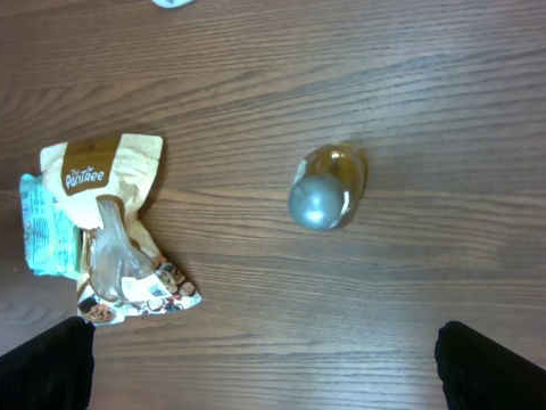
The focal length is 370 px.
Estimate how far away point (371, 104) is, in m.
0.341
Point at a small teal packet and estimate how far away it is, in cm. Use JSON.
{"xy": [54, 234], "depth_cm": 43.8}
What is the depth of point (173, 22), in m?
0.381
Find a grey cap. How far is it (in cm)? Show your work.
Position in the image: (316, 199)
Edge pixels: (288, 202), (344, 202)
Size in the image = 344 − 288 = 56 px
Actual size ≈ 3.0 cm
Depth = focal length × actual size / size in the image = 370 × 3.0 / 56 = 19.8 cm
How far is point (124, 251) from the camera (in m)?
0.386
